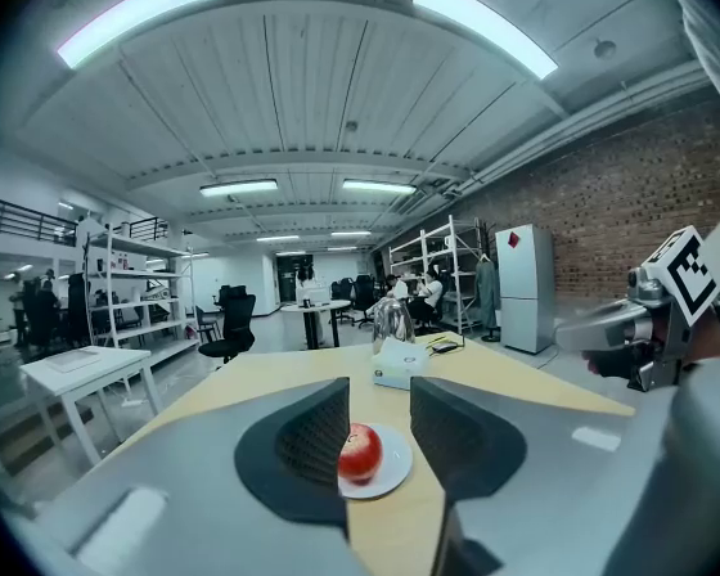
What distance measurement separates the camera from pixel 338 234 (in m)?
4.953

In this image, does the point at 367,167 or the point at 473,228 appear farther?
the point at 473,228

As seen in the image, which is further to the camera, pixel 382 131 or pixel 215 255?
pixel 215 255

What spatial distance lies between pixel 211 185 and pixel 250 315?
193.0cm

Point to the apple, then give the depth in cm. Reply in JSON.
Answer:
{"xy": [359, 451], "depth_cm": 19.7}

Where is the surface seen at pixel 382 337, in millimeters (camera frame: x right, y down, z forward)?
(73, 164, 624)

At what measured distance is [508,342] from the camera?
202.8cm

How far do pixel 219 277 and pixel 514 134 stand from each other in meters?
6.936

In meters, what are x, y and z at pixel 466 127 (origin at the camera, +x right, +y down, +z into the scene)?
(1.298, -2.041, 1.814)

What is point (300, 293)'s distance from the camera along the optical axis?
2480mm

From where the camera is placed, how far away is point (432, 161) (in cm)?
264.6

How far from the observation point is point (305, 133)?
6.395 feet

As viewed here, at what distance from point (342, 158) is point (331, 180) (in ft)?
2.804

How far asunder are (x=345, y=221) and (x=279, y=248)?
6.187ft

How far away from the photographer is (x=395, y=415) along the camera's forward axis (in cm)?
35.7

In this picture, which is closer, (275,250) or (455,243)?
(455,243)

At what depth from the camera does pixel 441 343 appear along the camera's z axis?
2.248 ft

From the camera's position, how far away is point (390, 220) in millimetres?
4844
